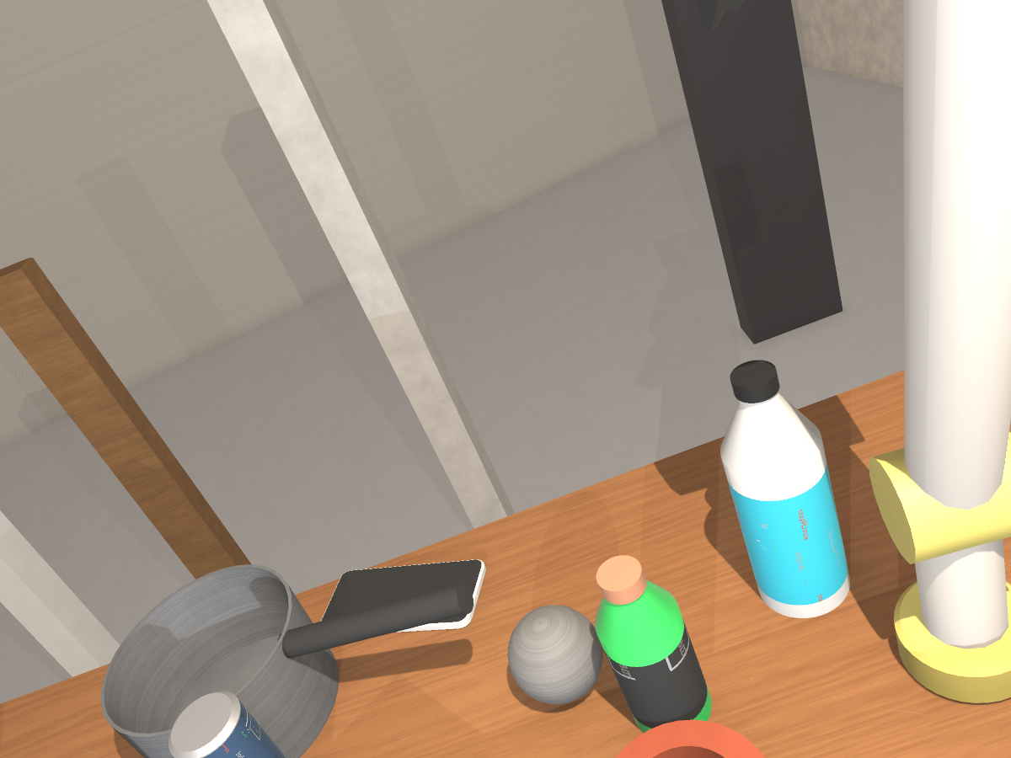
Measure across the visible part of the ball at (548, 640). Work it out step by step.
Physical size ≈ 7.0 cm
Opposite edges: (536, 608), (572, 701)
Apparent size = √((572 - 536)² + (701 - 608)²) = 100 px
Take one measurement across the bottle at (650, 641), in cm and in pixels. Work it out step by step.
Physical size ≈ 5.5 cm
Opposite edges: (607, 658), (685, 629)
Apparent size = √((685 - 607)² + (658 - 629)²) = 83 px
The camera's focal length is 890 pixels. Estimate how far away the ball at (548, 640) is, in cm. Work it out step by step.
Depth = focal length · physical size / apparent size = 890 · 7.0 / 100 = 62.3 cm
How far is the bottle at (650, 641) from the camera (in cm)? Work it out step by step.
Depth = focal length · physical size / apparent size = 890 · 5.5 / 83 = 59.0 cm
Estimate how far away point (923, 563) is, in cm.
54.6
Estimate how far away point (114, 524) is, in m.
2.968
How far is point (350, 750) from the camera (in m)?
0.713
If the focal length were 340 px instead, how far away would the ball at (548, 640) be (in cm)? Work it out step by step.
Depth = focal length · physical size / apparent size = 340 · 7.0 / 100 = 23.8 cm
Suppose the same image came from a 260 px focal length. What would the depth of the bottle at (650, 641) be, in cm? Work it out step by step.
Depth = focal length · physical size / apparent size = 260 · 5.5 / 83 = 17.2 cm
